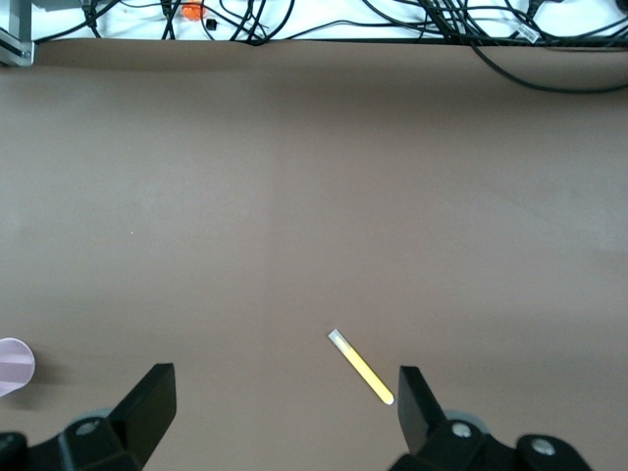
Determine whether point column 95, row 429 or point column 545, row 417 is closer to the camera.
point column 95, row 429
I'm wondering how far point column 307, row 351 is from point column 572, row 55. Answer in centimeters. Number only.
57.1
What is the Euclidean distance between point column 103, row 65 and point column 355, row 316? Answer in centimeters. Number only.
54.9
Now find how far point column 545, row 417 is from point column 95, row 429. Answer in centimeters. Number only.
61.2
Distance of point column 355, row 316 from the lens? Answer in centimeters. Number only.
55.5
